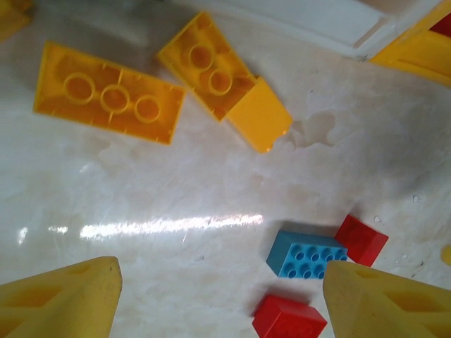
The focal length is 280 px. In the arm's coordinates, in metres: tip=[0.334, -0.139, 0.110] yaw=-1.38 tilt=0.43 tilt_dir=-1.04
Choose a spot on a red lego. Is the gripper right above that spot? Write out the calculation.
Red lego: at (280, 317)
Going straight down, the gripper lands at: (163, 181)
Error right in the picture ≈ 0.085 m
Error up in the picture ≈ -0.124 m
Picture right, in the arm's axes = (cos(yaw), sin(yaw)) = (cos(-1.38), sin(-1.38)) = (0.190, -0.982)
Picture up, in the arm's axes = (-sin(yaw), cos(yaw)) = (0.982, 0.190)
Move = error right × picture right + error up × picture up = 0.085 × (0.190, -0.982) + (-0.124) × (0.982, 0.190) = (-0.106, -0.107) m
Goal = tip + move = (0.334, -0.139) + (-0.106, -0.107) = (0.228, -0.246) m
Distance to move = √((-0.106)² + (-0.107)²) = 0.151 m
Lined up (within 0.02 m)? 0.151 ≥ 0.02, so no
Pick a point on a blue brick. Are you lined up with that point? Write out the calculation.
Blue brick: at (298, 255)
Going straight down, the gripper lands at: (163, 181)
Error right in the picture ≈ 0.097 m
Error up in the picture ≈ -0.067 m
Picture right, in the arm's axes = (cos(yaw), sin(yaw)) = (cos(-1.38), sin(-1.38)) = (0.190, -0.982)
Picture up, in the arm's axes = (-sin(yaw), cos(yaw)) = (0.982, 0.190)
Move = error right × picture right + error up × picture up = 0.097 × (0.190, -0.982) + (-0.067) × (0.982, 0.190) = (-0.047, -0.108) m
Goal = tip + move = (0.334, -0.139) + (-0.047, -0.108) = (0.287, -0.247) m
Distance to move = √((-0.047)² + (-0.108)²) = 0.118 m
Lined up (within 0.02 m)? 0.118 ≥ 0.02, so no
